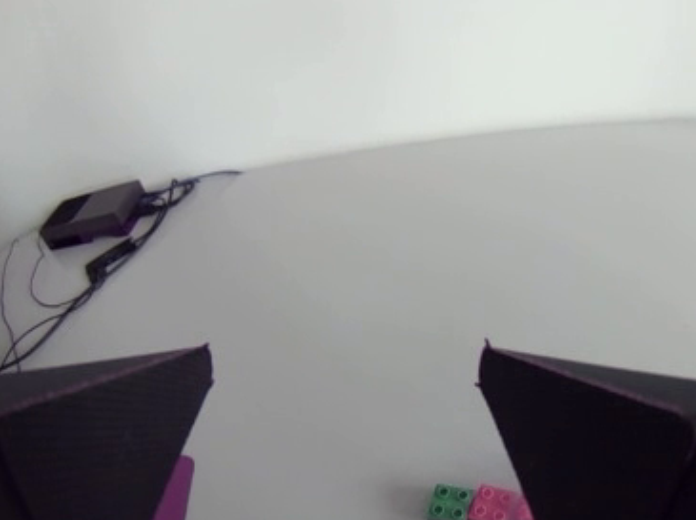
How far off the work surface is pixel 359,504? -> ~0 millimeters
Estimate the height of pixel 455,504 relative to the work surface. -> ~19 millimeters
